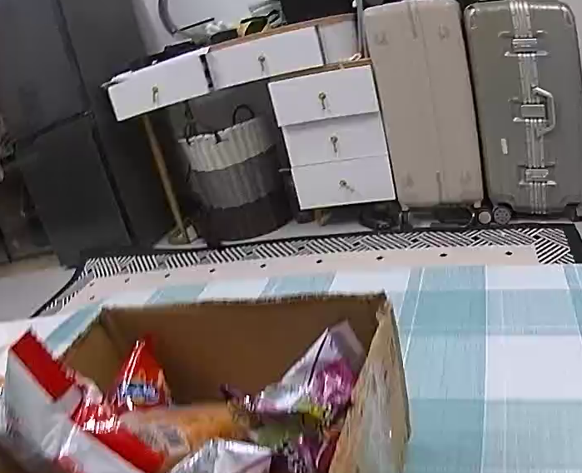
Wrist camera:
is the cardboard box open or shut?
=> The cardboard box is open at the top.
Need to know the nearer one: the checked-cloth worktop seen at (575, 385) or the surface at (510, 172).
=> the checked-cloth worktop seen at (575, 385)
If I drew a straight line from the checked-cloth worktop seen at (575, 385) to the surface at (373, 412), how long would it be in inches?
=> 8.0 in
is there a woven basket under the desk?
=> Yes, there's a woven basket under the desk.
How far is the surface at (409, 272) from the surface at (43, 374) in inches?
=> 15.6 in
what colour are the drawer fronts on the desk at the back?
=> The drawer fronts are white.
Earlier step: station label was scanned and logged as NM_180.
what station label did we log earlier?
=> NM_180
